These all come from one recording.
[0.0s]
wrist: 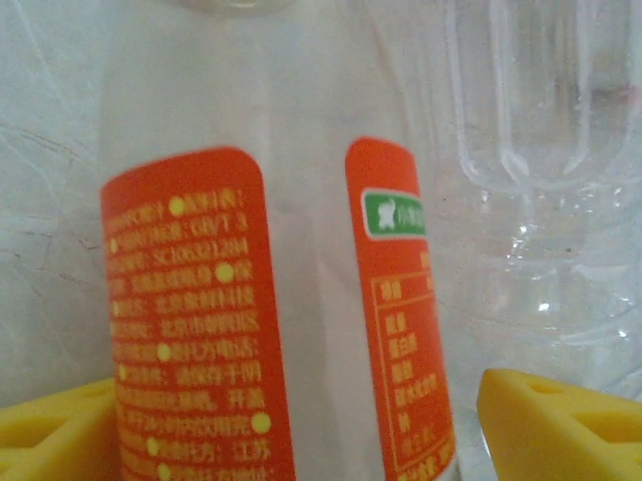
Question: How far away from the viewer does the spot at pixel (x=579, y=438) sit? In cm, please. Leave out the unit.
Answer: 6.1

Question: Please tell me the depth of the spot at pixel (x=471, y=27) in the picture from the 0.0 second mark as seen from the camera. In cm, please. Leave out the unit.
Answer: 15.1

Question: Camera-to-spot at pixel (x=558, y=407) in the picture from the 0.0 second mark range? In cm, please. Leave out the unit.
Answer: 7.0

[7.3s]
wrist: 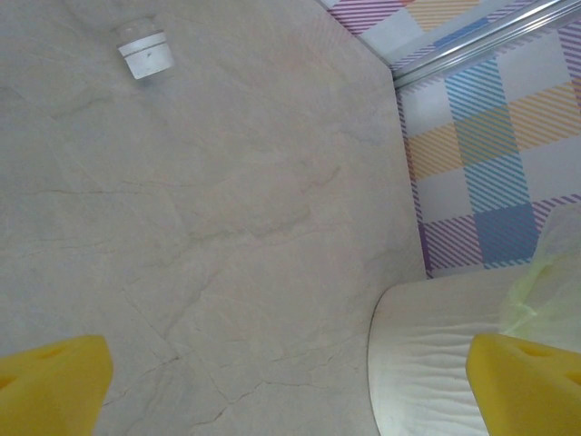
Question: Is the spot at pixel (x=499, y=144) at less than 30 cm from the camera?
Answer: no

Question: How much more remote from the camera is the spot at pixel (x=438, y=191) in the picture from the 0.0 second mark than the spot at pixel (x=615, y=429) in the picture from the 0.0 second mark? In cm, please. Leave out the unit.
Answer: 6.9

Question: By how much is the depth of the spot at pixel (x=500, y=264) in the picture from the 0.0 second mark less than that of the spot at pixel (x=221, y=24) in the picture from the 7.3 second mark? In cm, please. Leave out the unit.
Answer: 17.5

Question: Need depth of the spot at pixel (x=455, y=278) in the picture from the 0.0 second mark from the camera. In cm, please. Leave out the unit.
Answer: 14.2

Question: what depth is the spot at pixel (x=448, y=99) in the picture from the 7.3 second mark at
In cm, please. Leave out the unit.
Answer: 66.7

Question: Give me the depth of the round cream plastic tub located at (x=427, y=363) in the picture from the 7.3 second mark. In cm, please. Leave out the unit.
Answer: 35.6

